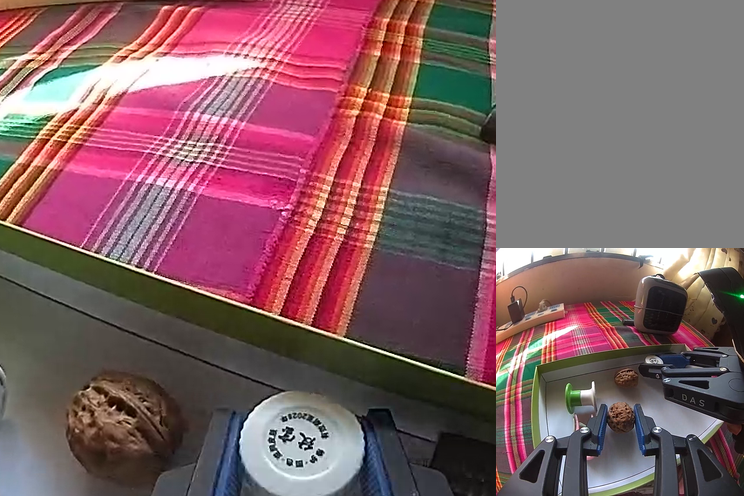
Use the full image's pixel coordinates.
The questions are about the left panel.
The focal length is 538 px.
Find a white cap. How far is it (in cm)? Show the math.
Pixel: (302, 447)
Edge pixels: (245, 423), (358, 472)
Size in pixels = sqrt((358 - 245)^2 + (472 - 423)^2) = 123 px
Physical size: about 2.6 cm
Depth = focal length * physical size / size in pixels = 538 * 2.6 / 123 = 11.4 cm
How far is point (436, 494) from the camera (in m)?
0.088
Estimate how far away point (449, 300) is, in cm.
16.1
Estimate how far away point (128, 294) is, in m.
0.137
